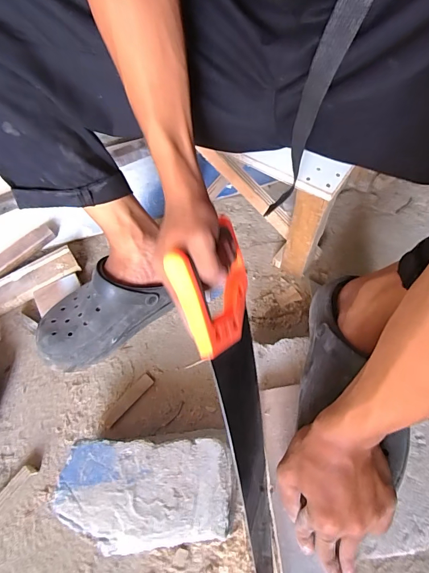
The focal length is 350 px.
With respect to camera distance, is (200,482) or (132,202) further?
(132,202)

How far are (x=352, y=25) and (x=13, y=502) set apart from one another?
2.124 ft

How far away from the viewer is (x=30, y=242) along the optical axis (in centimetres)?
64.9

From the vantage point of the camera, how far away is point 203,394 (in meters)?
0.520

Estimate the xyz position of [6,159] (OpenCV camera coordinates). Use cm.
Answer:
(-27.9, -17.0, 47.0)

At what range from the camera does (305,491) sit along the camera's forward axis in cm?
31.2

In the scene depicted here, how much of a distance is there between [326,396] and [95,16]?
0.422 m

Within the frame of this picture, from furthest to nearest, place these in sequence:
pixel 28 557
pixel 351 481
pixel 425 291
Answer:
pixel 28 557 → pixel 351 481 → pixel 425 291

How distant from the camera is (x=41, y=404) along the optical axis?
1.735ft

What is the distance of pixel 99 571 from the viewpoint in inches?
16.84

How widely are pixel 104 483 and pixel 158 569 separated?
13.2cm

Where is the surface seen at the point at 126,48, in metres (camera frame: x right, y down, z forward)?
(-0.078, -0.211, 0.310)

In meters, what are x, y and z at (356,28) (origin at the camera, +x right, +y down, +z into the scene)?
(0.111, -0.202, 0.274)

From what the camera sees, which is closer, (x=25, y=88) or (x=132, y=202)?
(x=25, y=88)

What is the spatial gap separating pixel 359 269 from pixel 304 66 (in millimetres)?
362

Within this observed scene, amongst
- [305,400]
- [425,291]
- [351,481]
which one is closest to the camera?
[425,291]

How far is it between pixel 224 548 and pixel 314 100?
1.674 ft

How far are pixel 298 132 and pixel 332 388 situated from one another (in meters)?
0.263

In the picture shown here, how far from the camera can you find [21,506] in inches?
18.33

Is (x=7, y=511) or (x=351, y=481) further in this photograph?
(x=7, y=511)

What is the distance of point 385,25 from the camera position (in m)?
0.261

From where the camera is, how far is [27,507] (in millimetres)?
465

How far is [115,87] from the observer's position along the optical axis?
40.4 cm
